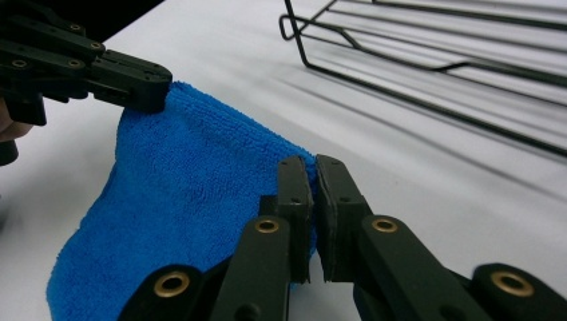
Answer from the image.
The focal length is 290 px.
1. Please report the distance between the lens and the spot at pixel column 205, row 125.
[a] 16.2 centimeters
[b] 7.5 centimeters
[a] 16.2 centimeters
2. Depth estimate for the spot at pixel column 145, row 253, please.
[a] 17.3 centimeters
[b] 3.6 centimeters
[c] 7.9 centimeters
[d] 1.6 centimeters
[a] 17.3 centimeters
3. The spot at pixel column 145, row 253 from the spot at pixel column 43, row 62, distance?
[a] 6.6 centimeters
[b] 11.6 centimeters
[b] 11.6 centimeters
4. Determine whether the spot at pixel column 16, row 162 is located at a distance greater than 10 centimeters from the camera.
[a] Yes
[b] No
[a] Yes
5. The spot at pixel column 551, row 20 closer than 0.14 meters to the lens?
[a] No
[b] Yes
[a] No
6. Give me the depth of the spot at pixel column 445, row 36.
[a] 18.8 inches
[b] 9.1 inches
[b] 9.1 inches
